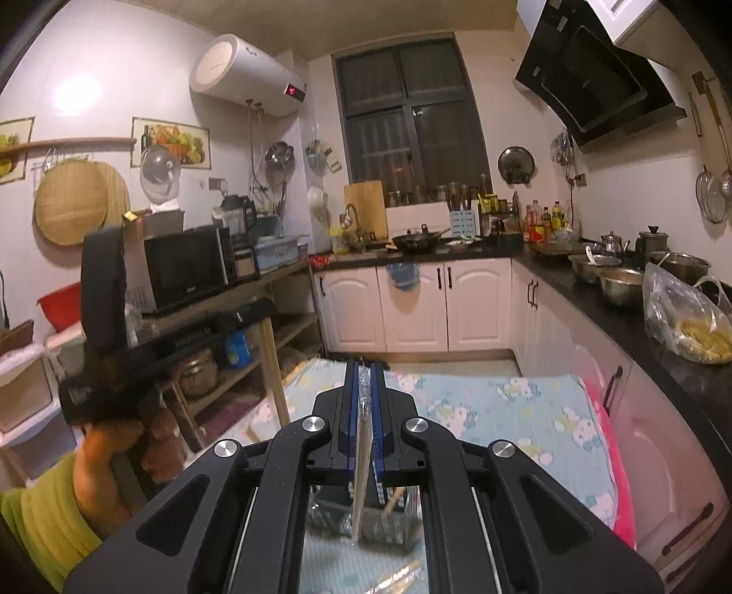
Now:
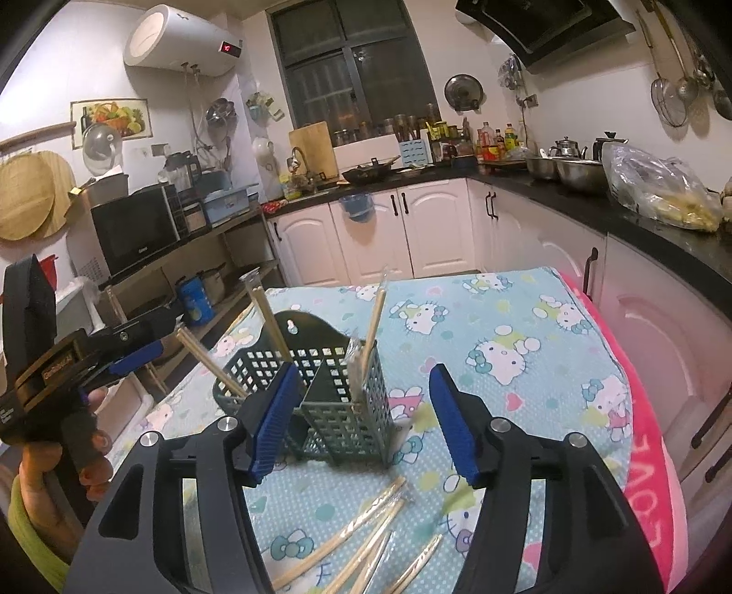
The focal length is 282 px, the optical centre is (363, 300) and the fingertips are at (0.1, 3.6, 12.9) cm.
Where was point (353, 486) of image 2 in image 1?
[376, 563]
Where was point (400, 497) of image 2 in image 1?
[414, 576]
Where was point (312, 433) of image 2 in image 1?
[347, 514]
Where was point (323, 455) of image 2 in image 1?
[355, 536]
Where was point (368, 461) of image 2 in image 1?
[392, 546]
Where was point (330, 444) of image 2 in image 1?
[363, 529]
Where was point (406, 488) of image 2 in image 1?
[419, 569]
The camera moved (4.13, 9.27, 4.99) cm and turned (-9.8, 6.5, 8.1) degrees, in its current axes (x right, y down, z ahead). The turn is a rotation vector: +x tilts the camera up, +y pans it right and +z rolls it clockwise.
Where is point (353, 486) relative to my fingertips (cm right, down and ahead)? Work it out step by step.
In image 1: (376, 563)
Lens distortion: too large to triangulate
Depth by eye: about 24.6 cm
Right of the camera: about -1.1 cm
Down from the camera: about 19.3 cm
Offset = (right, down, depth) - fingertips = (-1.1, 19.3, 24.6) - (0.1, 3.6, 12.9) = (-1.2, 15.7, 11.7) cm
Would the fingertips close on that exact spot? no
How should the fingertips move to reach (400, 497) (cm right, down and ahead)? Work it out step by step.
In image 1: (414, 576)
Lens distortion: too large to triangulate
Depth by eye: about 22.4 cm
Right of the camera: about 3.6 cm
Down from the camera: about 19.2 cm
Offset = (right, down, depth) - fingertips = (3.6, 19.2, 22.4) - (0.1, 3.6, 12.9) = (3.5, 15.6, 9.5) cm
Would the fingertips close on that exact spot? no
